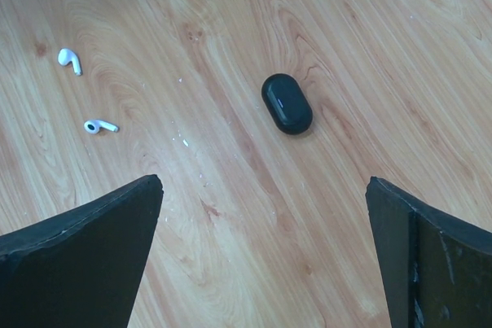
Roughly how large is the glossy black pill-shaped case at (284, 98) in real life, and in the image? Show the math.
Physical size ~ 6.4 cm
Edge pixels: (273, 76), (301, 132)
Size in pixels = sqrt((301 - 273)**2 + (132 - 76)**2) = 63 px
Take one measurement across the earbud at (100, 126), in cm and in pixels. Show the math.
Physical size ~ 3.2 cm
Edge pixels: (84, 126), (117, 126)
Size in pixels = 117 - 84 = 33 px
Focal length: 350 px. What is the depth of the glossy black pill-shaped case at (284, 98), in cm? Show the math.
Depth = focal length * physical size / size in pixels = 350 * 6.4 / 63 = 35.6 cm
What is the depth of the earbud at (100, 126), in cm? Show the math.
Depth = focal length * physical size / size in pixels = 350 * 3.2 / 33 = 33.9 cm
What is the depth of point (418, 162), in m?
0.361
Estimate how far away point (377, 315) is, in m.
0.329
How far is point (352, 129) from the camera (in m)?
0.368
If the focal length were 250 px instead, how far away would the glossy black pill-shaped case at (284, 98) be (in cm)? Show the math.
Depth = focal length * physical size / size in pixels = 250 * 6.4 / 63 = 25.4 cm
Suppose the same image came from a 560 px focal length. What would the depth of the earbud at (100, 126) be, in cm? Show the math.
Depth = focal length * physical size / size in pixels = 560 * 3.2 / 33 = 54.3 cm
